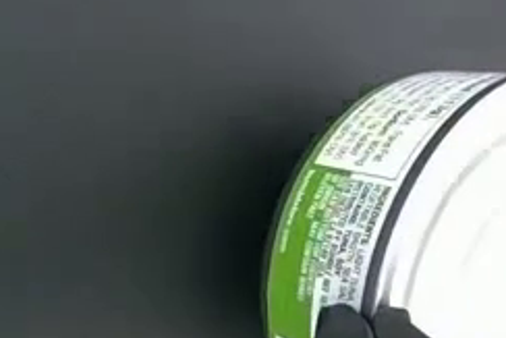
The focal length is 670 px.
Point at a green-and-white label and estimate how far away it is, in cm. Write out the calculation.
Location: (355, 171)
Endpoints: (270, 336), (433, 73)
Span in pixels = sqrt((433 - 270)^2 + (336 - 73)^2) = 309 px
Real span: about 5.9 cm
Distance = focal length * real span / span in pixels = 670 * 5.9 / 309 = 12.8 cm
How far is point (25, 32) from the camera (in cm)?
12.0
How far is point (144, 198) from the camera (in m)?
0.14
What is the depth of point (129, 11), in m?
0.13
